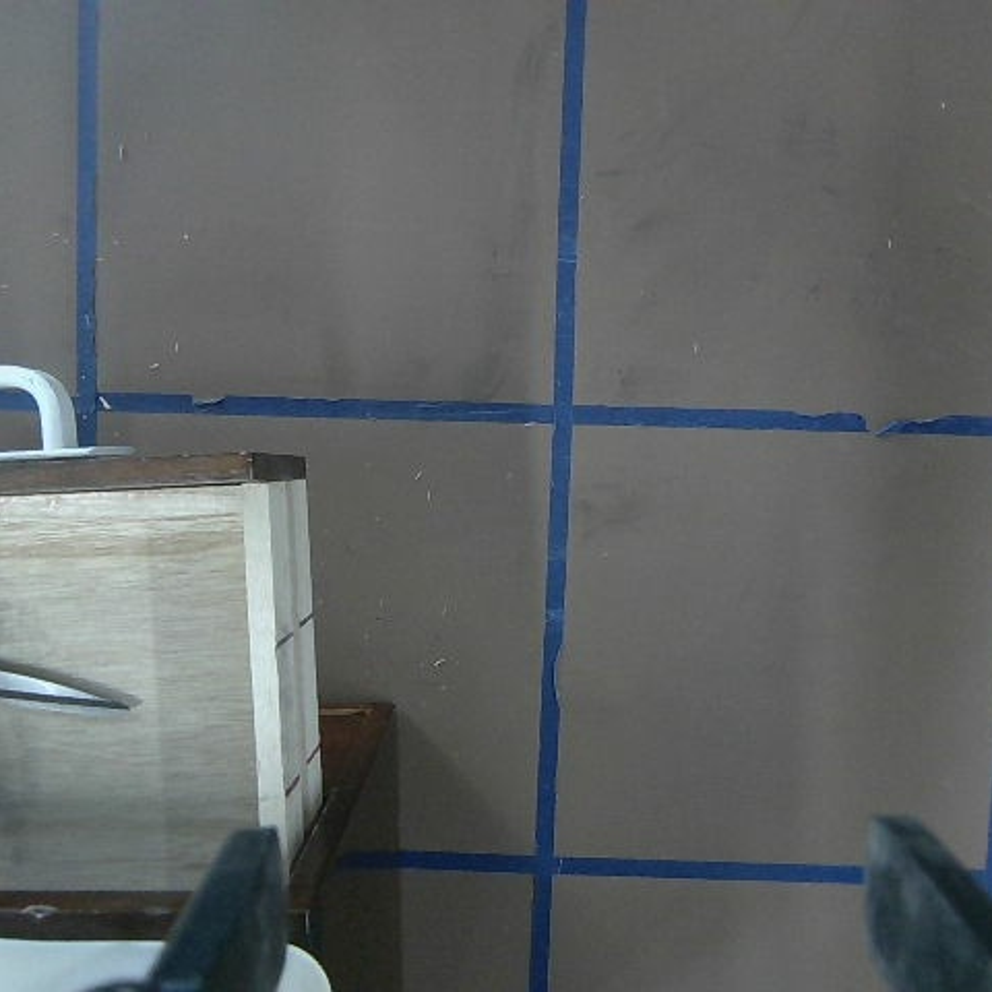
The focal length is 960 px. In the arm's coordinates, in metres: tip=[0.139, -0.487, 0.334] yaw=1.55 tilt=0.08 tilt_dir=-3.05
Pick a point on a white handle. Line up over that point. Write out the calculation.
White handle: pixel (44, 387)
Where the gripper would land: (532, 595)
Gap right in the picture: about -0.247 m
Gap up in the picture: about 0.114 m
Picture right, in the arm's axes = (cos(yaw), sin(yaw)) = (cos(1.55), sin(1.55)) = (0.021, 1.000)
Picture up, in the arm's axes = (-sin(yaw), cos(yaw)) = (-1.000, 0.021)
Move = gap right * picture right + gap up * picture up = -0.247 * (0.021, 1.000) + 0.114 * (-1.000, 0.021) = (-0.119, -0.245) m
Goal = tip + move = (0.139, -0.487) + (-0.119, -0.245) = (0.020, -0.732) m
Distance to move = sqrt((-0.119)^2 + (-0.245)^2) = 0.272 m
Lined up to begin with (within 0.02 m)? 0.272 >= 0.02, so no
